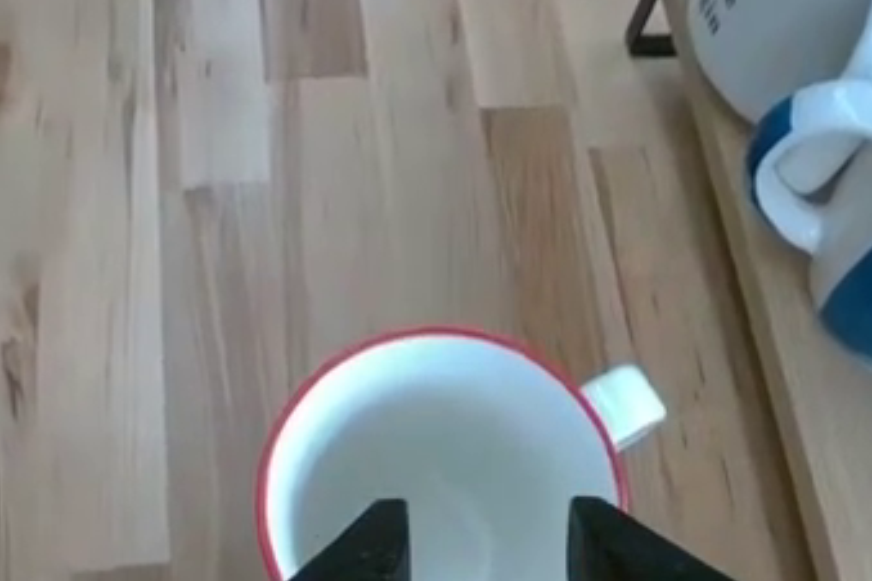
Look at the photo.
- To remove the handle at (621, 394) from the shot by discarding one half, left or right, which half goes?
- right
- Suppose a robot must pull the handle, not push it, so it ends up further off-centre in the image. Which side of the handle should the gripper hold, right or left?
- right
